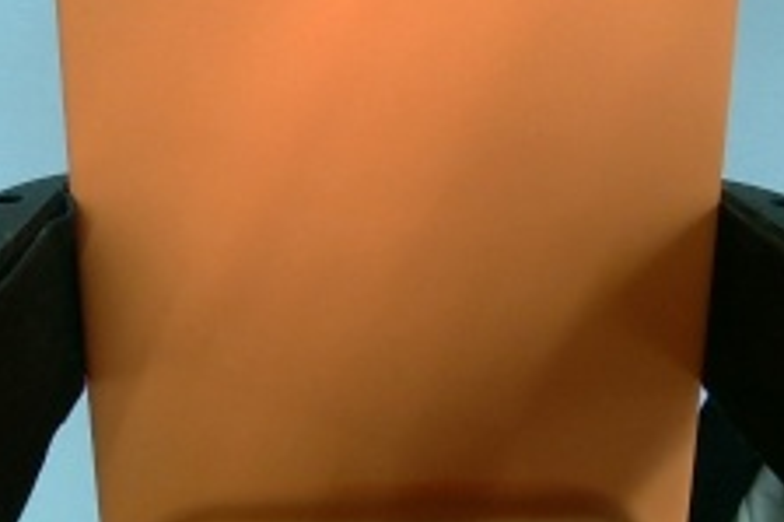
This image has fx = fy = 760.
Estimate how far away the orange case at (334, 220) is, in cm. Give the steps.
Real size ~ 6.7 cm
Endpoints: (85, 220), (712, 220)
Size in pixels = 712 - 85 = 627 px
Depth = focal length * real size / size in pixels = 760 * 6.7 / 627 = 8.1 cm
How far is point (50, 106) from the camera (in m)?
0.207
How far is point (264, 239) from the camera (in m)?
0.081
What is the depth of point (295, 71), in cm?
7.7
